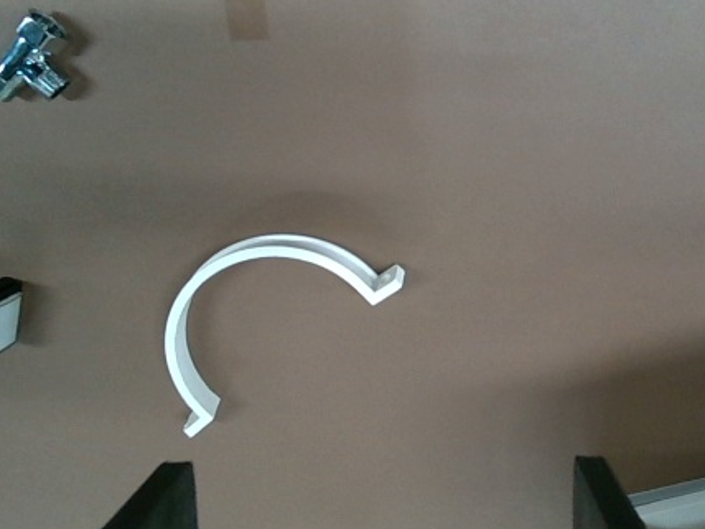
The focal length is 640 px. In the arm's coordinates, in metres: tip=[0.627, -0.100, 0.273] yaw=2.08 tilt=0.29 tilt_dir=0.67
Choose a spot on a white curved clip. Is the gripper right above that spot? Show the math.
White curved clip: at (322, 254)
Where the gripper would land: (391, 170)
Error right in the image: about -0.049 m
Error up in the image: about -0.054 m
Image right, in the arm's axes = (cos(yaw), sin(yaw)) = (cos(2.08), sin(2.08)) = (-0.487, 0.873)
Image up, in the arm's axes = (-sin(yaw), cos(yaw)) = (-0.873, -0.487)
Move = error right * image right + error up * image up = -0.049 * (-0.487, 0.873) + (-0.054) * (-0.873, -0.487) = (0.071, -0.016) m
Target = tip + move = (0.627, -0.100) + (0.071, -0.016) = (0.698, -0.116) m
Length of the move = sqrt(0.071^2 + (-0.016)^2) = 0.073 m
Lined up (within 0.02 m)? 0.073 >= 0.02, so no
